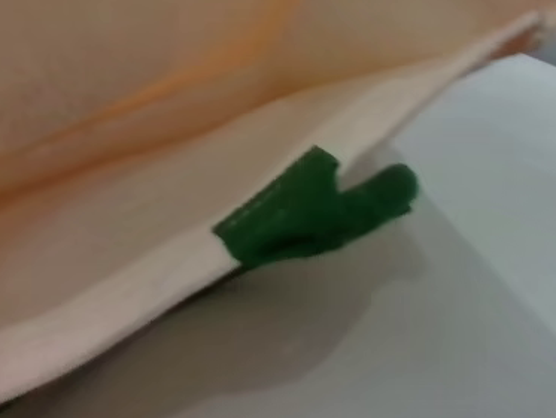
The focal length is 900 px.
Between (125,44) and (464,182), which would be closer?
(125,44)

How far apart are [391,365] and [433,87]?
0.347 ft

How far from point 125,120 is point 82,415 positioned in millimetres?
114

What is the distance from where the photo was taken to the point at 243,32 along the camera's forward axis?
346mm

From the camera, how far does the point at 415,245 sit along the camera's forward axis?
382 millimetres

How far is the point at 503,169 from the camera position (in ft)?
1.402

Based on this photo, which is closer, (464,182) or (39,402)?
(39,402)

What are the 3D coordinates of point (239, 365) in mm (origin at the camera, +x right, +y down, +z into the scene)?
(-14, 58, 332)

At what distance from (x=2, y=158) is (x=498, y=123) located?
0.249 m

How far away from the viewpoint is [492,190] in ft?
1.351

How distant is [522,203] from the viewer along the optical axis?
1.315ft

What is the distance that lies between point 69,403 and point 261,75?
0.144 meters

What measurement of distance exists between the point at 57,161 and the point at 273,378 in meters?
0.119

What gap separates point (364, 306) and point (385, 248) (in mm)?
39

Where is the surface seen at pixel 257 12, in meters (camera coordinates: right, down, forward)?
(-0.008, -0.073, 0.339)

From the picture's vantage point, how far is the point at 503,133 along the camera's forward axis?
455mm

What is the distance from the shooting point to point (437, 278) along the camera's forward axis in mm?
362

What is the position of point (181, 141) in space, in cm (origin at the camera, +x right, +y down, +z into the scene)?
(-3.8, -2.7, 36.1)

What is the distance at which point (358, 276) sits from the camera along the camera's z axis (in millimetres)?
368

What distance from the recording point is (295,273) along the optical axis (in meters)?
0.373

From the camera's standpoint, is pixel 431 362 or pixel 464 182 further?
pixel 464 182
